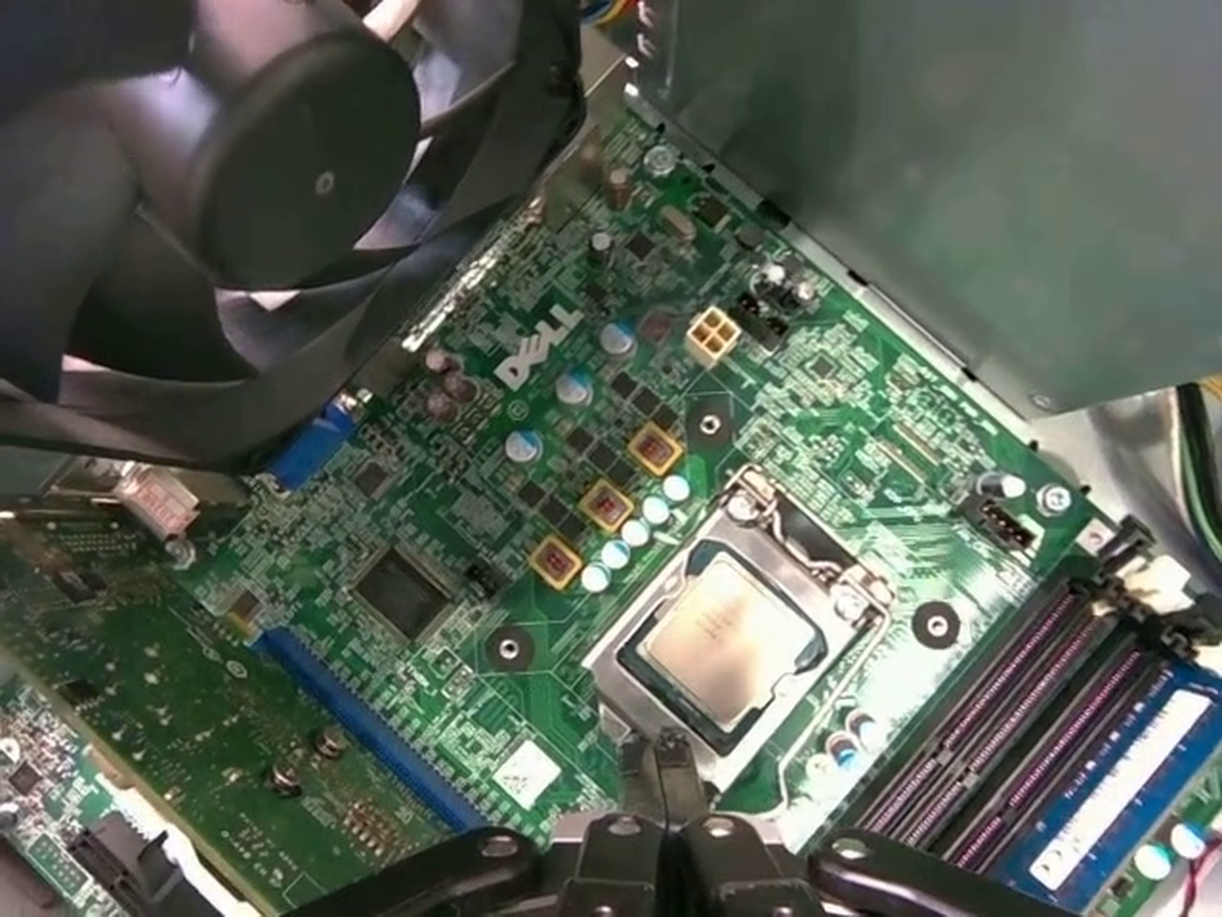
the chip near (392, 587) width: 1.5 cm
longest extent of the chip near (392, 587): 2.1 cm
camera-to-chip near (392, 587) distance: 18.9 cm
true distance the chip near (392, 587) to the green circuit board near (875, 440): 12.8 cm
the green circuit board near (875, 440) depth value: 19.3 cm
